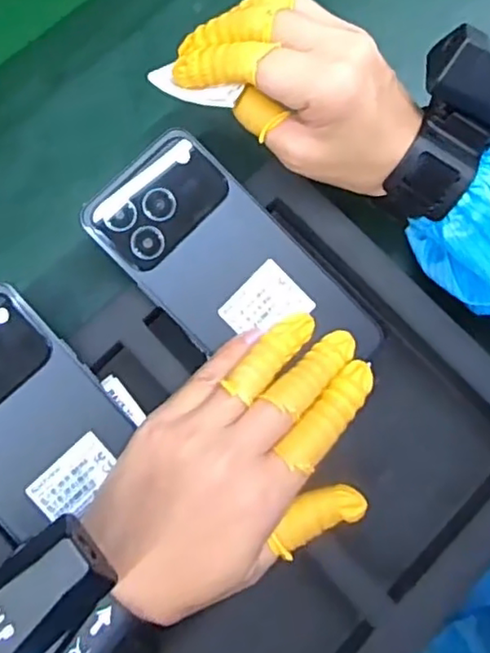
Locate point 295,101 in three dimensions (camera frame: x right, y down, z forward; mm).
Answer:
(24, -105, 291)

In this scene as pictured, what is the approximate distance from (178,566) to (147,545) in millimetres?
15

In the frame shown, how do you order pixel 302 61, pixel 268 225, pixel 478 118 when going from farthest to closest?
pixel 268 225, pixel 478 118, pixel 302 61

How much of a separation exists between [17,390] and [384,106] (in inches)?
8.84

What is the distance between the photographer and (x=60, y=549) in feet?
0.798

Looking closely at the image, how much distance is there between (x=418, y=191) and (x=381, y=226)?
0.055 meters

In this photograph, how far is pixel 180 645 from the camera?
0.334 m

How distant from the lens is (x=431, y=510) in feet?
1.155

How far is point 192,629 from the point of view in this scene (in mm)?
337

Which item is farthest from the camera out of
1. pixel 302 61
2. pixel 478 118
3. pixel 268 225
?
pixel 268 225

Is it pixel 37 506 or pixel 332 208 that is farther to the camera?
pixel 332 208

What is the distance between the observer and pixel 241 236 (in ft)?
1.125

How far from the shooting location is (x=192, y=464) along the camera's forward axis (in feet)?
0.961

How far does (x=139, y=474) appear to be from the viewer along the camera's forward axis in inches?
11.75

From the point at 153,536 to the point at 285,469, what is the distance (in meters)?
0.063

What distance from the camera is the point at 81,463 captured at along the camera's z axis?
32.6 centimetres

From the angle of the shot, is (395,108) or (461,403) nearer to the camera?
(395,108)

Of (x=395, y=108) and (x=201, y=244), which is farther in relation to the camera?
(x=201, y=244)

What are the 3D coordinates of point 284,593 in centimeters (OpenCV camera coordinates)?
(2.0, 13.1, 34.6)

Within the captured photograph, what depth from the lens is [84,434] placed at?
1.070ft

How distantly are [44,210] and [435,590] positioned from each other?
288mm

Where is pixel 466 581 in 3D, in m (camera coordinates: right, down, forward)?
(0.104, 0.118, 0.328)

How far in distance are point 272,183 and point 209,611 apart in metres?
0.221
